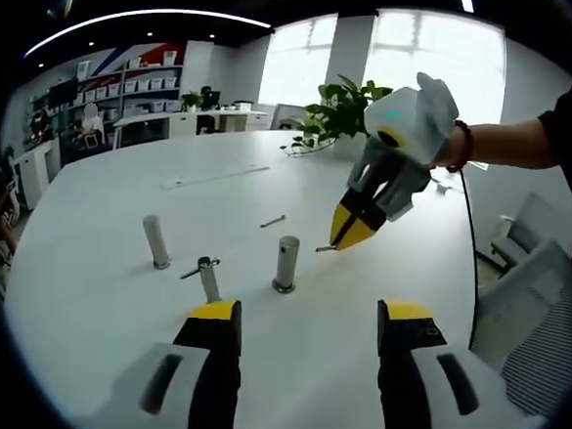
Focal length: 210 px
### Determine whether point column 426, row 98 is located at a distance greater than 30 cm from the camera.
no

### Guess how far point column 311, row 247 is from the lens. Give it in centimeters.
29.7 cm

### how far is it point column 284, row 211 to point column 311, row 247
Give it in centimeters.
10.5 cm

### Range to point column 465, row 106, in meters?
1.324 m

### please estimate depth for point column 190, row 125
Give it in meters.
2.393 m

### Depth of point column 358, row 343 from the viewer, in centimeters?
16.8 cm

